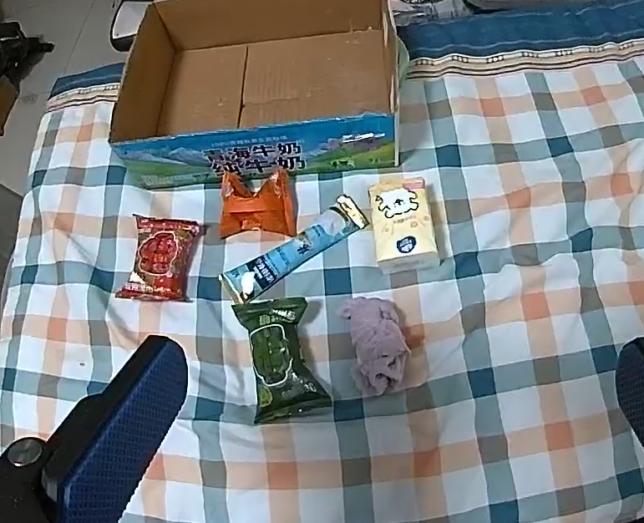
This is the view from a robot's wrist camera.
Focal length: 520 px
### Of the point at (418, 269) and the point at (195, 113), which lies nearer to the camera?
The point at (418, 269), by the look of it.

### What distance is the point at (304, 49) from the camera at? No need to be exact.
Looks like 27in.

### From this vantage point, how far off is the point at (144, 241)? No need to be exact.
It's roughly 22in from the lens.

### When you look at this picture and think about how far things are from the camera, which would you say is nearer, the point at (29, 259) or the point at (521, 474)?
The point at (521, 474), by the look of it.

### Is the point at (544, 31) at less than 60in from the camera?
Yes.

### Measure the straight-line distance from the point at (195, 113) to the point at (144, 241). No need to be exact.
Looks like 8in.

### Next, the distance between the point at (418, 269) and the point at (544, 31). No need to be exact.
About 16in, straight-line.

